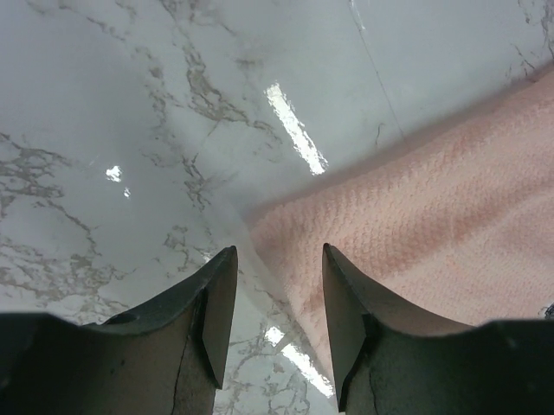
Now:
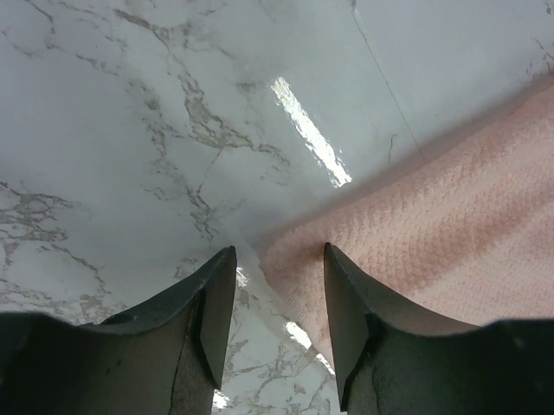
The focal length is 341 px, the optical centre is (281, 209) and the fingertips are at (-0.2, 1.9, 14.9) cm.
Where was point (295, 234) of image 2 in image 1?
[285, 208]
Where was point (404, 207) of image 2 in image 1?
[390, 187]
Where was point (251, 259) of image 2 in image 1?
[241, 232]
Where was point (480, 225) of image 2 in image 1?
[459, 216]
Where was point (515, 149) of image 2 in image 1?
[493, 140]
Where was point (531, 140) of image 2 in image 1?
[507, 133]
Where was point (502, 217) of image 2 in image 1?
[480, 210]
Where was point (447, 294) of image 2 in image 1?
[424, 280]
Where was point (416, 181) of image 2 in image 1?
[401, 165]
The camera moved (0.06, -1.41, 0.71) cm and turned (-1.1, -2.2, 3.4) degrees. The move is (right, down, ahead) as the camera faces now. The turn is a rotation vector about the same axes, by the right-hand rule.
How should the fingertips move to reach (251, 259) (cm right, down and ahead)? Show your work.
In image 1: (241, 232)
Lens distortion: small
Without the rotation = (241, 232) rotated by (1.1, 2.2, -3.4) degrees = (255, 227)
Disparity in y = 227 - 259 = -32 px
Pixels from centre = 227 - 209 = 18 px
Depth = (focal length * move down - pixels from centre * move ahead) / disparity = (341 * (-1.41) - 18 * 0.71) / (-32) = (-480.81 - 12.78) / (-32) = -493.59 / (-32) = 15.4 cm
Right of the camera = (x - centre x) * depth / focal length = (251 - 281) * 15.4 / 341 = -1.4 cm
Down from the camera = (y - centre y) * depth / focal length = (259 - 209) * 15.4 / 341 = 2.3 cm
From the fingertips = (right, down, depth) - fingertips = (-1.4, 2.3, 15.4) - (-0.2, 1.9, 14.9) = (-1.2, 0.4, 0.5) cm
Between the fingers? yes
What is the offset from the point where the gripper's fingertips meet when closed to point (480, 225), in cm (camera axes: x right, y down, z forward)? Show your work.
In image 1: (459, 216)
Lens distortion: small
Without the rotation = (459, 216) rotated by (1.1, 2.2, -3.4) degrees = (476, 198)
Disparity in y = 198 - 225 = -27 px
Pixels from centre = 198 - 209 = -11 px
Depth = (focal length * move down - pixels from centre * move ahead) / disparity = (341 * (-1.41) - (-11) * 0.71) / (-27) = (-480.81 - (-7.81)) / (-27) = -473 / (-27) = 17.5 cm
Right of the camera = (x - centre x) * depth / focal length = (480 - 281) * 17.5 / 341 = 10.2 cm
Down from the camera = (y - centre y) * depth / focal length = (225 - 209) * 17.5 / 341 = 0.8 cm
From the fingertips = (right, down, depth) - fingertips = (10.2, 0.8, 17.5) - (-0.2, 1.9, 14.9) = (10.4, -1.1, 2.6) cm
Between the fingers? no
